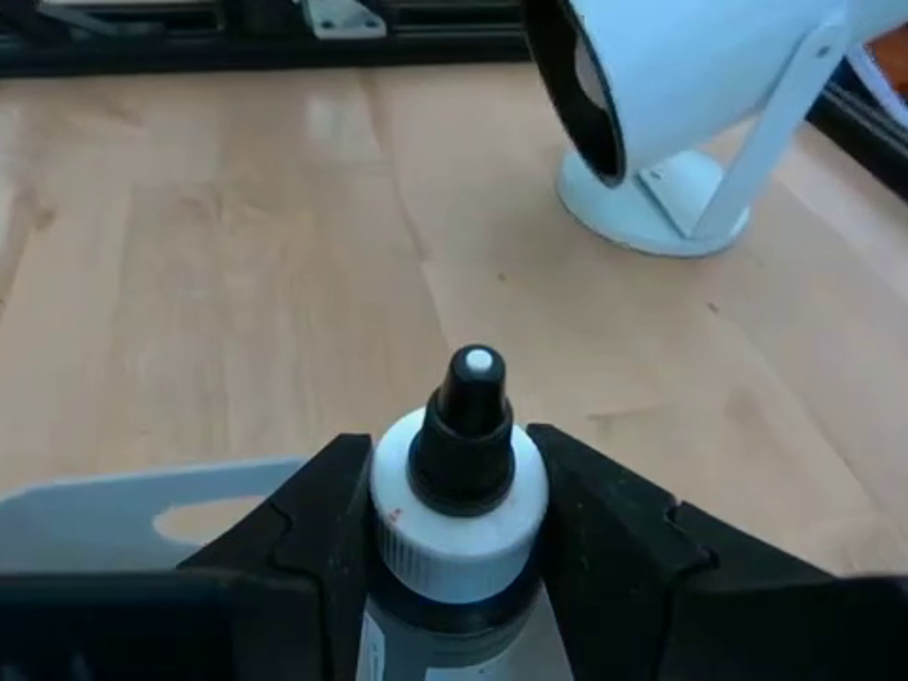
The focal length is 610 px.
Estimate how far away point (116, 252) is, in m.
0.292
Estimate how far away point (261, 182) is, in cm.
33.5
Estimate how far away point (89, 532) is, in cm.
13.0
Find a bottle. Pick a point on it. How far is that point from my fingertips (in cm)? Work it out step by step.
Where the fingertips would meet: at (450, 448), depth: about 10.9 cm
Bottle: at (456, 462), depth: about 8.2 cm
Forward = object depth - fingertip depth = 8.2 - 10.9 = -2.7 cm
Right of the fingertips: about -0.2 cm
Down from the fingertips: about -0.3 cm
Distance = sqrt(forward^2 + right^2 + down^2) = sqrt((-2.7)^2 + (-0.2)^2 + (-0.3)^2) = 2.7 cm
